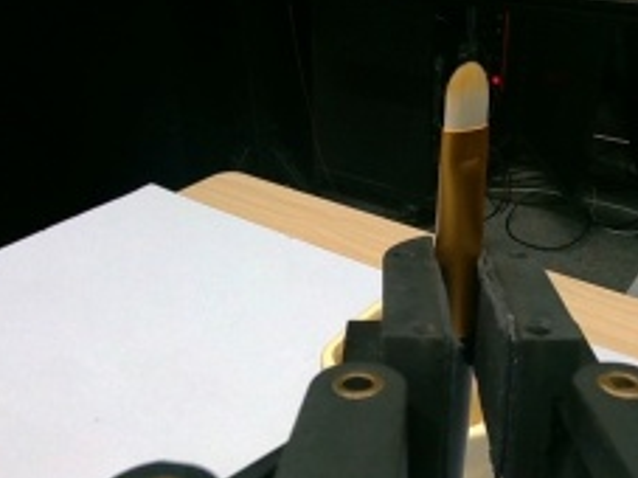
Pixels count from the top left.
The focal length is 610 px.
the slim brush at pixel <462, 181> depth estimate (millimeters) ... 95
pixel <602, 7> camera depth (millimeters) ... 917
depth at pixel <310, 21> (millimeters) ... 1551
